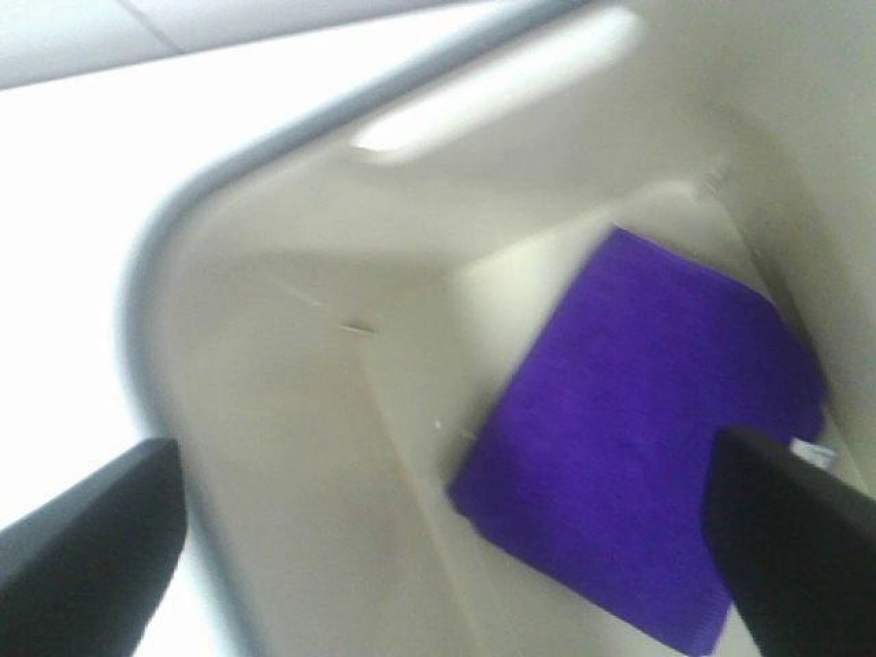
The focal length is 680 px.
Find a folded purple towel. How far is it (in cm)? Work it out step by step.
Position in the image: (642, 438)
Endpoints: (568, 587), (743, 286)
Apparent size = sqrt((743 - 568)^2 + (587 - 286)^2) = 348 px
Real size: about 16.8 cm
Distance from the camera = focal length * real size / apparent size = 680 * 16.8 / 348 = 32.8 cm
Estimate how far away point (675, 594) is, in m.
0.334
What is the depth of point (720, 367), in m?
0.329
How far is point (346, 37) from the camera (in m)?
0.376
